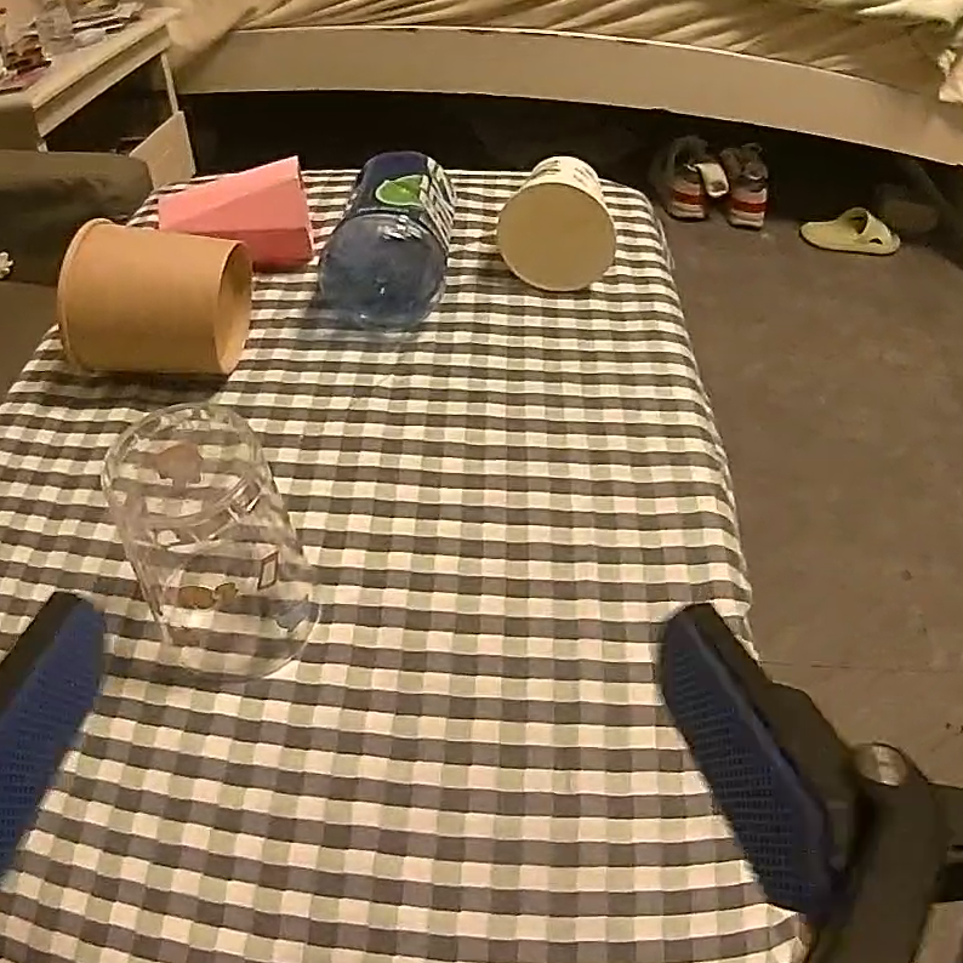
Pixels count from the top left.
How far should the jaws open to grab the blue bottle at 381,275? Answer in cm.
It's about 6.3 centimetres across.
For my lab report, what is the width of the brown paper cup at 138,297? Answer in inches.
I'd say 2.9 inches.
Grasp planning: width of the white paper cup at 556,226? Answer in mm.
It's about 72 millimetres across.
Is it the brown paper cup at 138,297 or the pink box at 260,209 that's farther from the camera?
The pink box.
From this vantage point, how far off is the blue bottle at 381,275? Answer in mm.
Around 410 millimetres.
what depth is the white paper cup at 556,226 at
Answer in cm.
42.6 centimetres.
